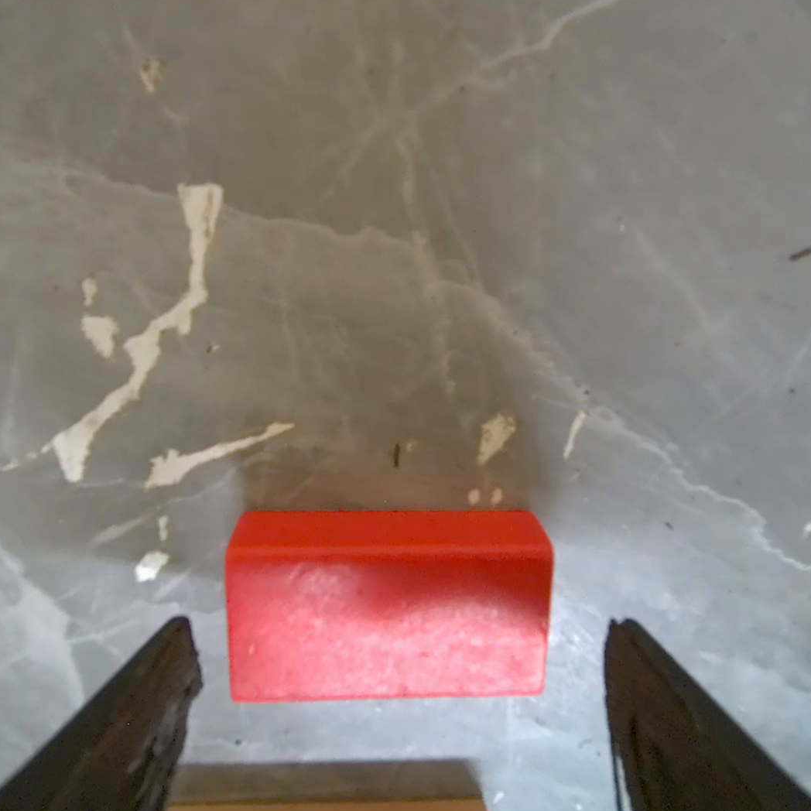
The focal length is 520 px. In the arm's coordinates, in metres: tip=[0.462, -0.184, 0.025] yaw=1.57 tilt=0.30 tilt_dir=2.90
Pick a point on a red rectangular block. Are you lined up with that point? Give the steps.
Red rectangular block: at (376, 603)
Going straight down, the gripper lands at: (391, 644)
Offset right in the image ≈ -0.003 m
Offset up in the image ≈ 0.008 m
Image right, in the arm's axes = (cos(yaw), sin(yaw)) = (cos(1.57), sin(1.57)) = (0.001, 1.000)
Image up, in the arm's axes = (-sin(yaw), cos(yaw)) = (-1.000, 0.001)
Move = offset right × image right + offset up × image up = -0.003 × (0.001, 1.000) + 0.008 × (-1.000, 0.001) = (-0.008, -0.003) m
New position = tip + move = (0.462, -0.184) + (-0.008, -0.003) = (0.454, -0.187) m
Length of the move = √((-0.008)² + (-0.003)²) = 0.009 m
Lined up (within 0.02 m)? 0.009 < 0.02, so yes
